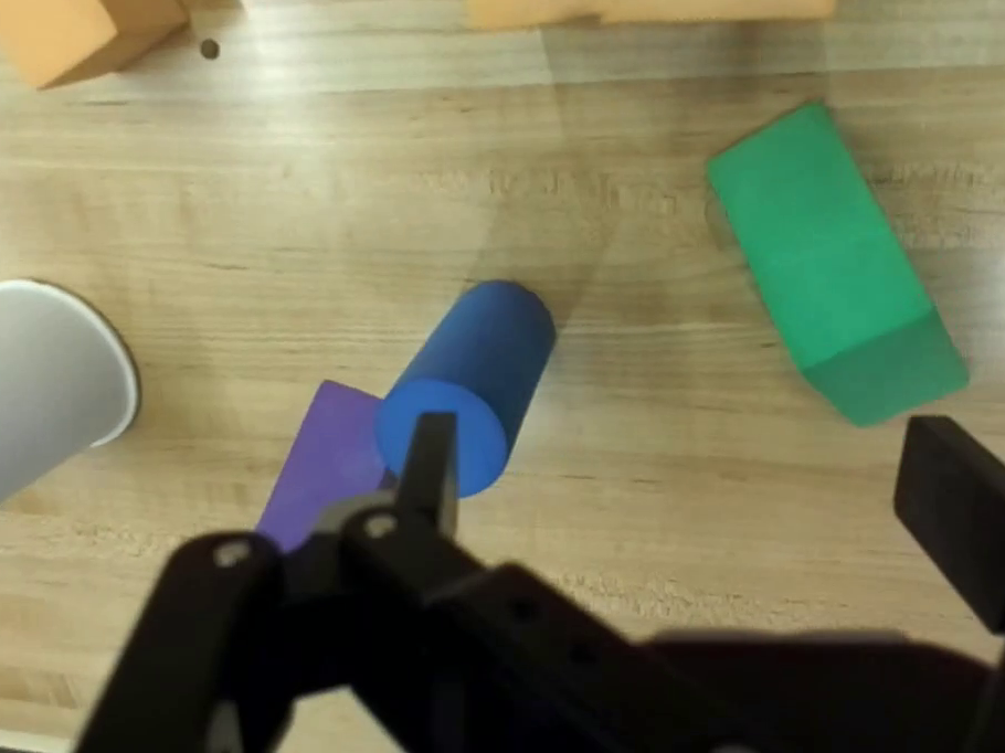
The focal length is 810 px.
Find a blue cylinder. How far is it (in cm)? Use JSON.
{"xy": [474, 370], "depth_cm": 21.6}
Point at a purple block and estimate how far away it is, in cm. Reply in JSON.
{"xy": [332, 469], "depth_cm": 29.5}
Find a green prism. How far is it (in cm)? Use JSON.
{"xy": [853, 309], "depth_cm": 20.7}
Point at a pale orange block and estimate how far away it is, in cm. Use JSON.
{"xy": [76, 14], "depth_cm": 23.0}
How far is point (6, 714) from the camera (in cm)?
45.8
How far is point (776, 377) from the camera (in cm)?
27.6
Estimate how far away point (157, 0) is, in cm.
25.1
